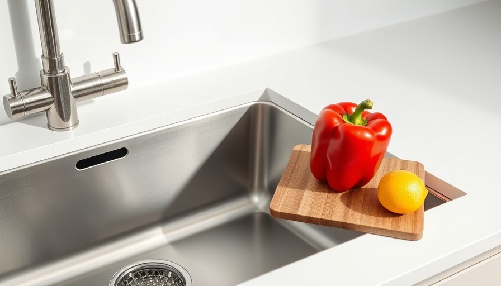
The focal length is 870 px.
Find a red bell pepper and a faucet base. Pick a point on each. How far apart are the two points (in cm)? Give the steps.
Red bell pepper: at (349, 145), depth ~ 110.3 cm
Faucet base: at (63, 128), depth ~ 125.5 cm
Gap in the image plane ~ 39.6 cm
Depth gap = 125.5 - 110.3 = 15.2 cm
Straight-line distance = sqrt(gap in the image plane**2 + depth gap**2) = sqrt(39.6**2 + 15.2**2) = 42.4 cm
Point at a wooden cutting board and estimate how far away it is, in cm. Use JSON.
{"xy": [345, 204], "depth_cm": 111.5}
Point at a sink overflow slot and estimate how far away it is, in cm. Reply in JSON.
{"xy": [102, 158], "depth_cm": 127.4}
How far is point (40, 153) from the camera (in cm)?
121.2
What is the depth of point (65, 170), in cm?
123.9
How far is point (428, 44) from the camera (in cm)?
161.1
